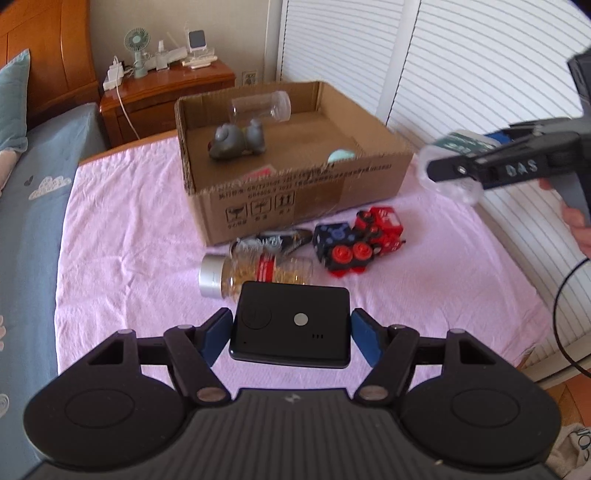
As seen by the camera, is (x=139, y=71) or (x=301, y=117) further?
(x=139, y=71)

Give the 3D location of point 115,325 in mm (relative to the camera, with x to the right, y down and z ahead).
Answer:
(-167, 73, 215)

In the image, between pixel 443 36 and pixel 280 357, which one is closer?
pixel 280 357

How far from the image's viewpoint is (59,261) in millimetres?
245

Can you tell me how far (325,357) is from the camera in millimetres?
130

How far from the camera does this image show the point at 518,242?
44.2 centimetres

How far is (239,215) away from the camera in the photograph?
0.837ft

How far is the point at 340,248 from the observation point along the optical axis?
0.831ft

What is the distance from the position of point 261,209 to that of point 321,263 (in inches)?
3.11

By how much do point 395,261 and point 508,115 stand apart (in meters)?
0.420

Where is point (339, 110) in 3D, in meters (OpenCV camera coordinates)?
(0.076, -0.221, 0.401)

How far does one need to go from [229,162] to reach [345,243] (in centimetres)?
18.3

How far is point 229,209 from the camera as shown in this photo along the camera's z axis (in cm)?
24.3

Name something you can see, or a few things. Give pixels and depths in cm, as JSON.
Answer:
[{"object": "pink cloth", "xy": [129, 229], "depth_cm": 28.3}, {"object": "dark blue cube", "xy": [332, 240], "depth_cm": 26.1}, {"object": "crumpled silvery packet", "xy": [270, 242], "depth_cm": 27.4}, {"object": "red toy train", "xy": [369, 240], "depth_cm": 26.8}, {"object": "cardboard box", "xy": [296, 192], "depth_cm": 26.3}]

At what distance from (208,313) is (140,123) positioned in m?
0.825

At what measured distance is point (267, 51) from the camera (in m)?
1.092

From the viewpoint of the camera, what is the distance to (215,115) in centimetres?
39.5

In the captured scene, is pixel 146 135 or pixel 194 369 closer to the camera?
pixel 194 369
